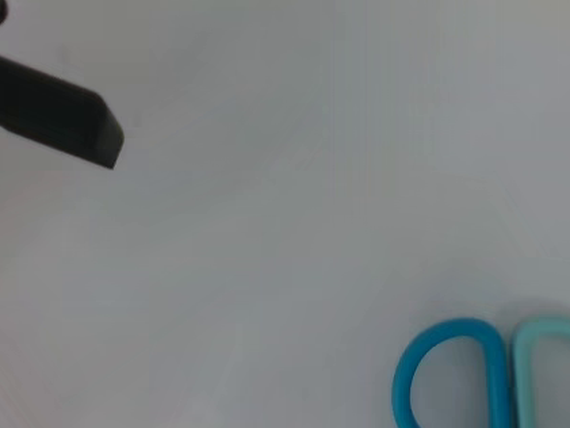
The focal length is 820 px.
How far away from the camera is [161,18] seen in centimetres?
21.2

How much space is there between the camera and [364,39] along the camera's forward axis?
8.04 inches

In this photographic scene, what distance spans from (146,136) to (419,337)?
0.08 metres

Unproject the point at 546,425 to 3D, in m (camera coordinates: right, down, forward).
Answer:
(0.060, 0.049, 0.186)

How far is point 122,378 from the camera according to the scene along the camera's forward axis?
201mm

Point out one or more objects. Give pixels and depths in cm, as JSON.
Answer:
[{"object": "handles", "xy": [498, 405], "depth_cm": 18.6}]

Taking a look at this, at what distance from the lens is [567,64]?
19.6cm

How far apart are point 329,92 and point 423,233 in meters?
0.04

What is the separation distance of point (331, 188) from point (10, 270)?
0.08 meters

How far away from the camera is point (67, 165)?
210mm

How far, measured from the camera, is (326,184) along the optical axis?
200 millimetres

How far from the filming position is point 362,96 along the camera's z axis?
0.20m

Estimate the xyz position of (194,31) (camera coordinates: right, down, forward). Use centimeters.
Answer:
(-2.3, -4.6, 21.0)

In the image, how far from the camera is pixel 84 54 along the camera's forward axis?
0.21 m

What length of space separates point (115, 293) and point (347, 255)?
58 millimetres
